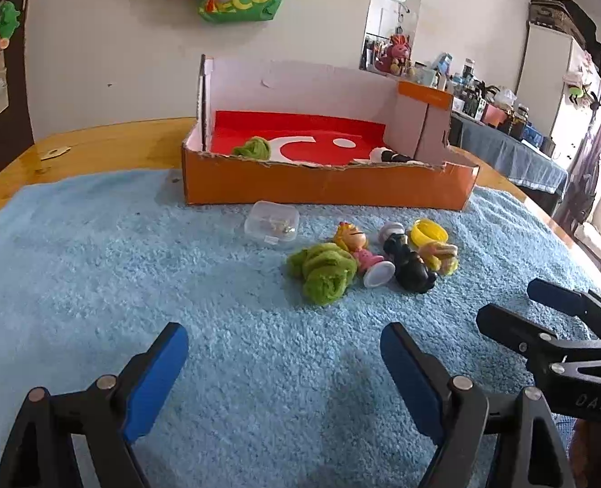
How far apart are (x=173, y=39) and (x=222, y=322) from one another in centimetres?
125.6

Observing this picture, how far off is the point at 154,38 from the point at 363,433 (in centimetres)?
135.0

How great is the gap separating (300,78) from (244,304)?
0.327 meters

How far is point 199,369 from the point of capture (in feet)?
0.364

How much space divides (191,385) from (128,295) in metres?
0.067

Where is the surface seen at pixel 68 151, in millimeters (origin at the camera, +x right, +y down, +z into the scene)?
(-350, -143, 299)

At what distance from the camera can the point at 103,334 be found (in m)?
0.113

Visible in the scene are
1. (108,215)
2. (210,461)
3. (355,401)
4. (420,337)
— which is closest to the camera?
(210,461)

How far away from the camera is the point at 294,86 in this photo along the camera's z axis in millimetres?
343

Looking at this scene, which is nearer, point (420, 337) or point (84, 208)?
point (420, 337)

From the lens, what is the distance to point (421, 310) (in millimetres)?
156

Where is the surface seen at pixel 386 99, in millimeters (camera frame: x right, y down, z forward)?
(131, -213, 362)

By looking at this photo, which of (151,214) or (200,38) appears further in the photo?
(200,38)

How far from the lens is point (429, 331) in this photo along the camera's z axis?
14.4 cm

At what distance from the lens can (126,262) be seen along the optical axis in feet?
0.497

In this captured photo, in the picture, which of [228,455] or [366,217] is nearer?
[228,455]

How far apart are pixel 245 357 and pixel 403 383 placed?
7.1cm

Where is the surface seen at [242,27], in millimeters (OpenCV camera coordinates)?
(-229, -919, 904)

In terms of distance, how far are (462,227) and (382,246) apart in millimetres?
113

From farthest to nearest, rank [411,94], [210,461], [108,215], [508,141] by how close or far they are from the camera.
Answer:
[508,141] > [411,94] > [108,215] > [210,461]

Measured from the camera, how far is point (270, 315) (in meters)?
0.140

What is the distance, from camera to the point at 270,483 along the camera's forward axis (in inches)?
3.03

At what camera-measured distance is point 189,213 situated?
0.648 feet
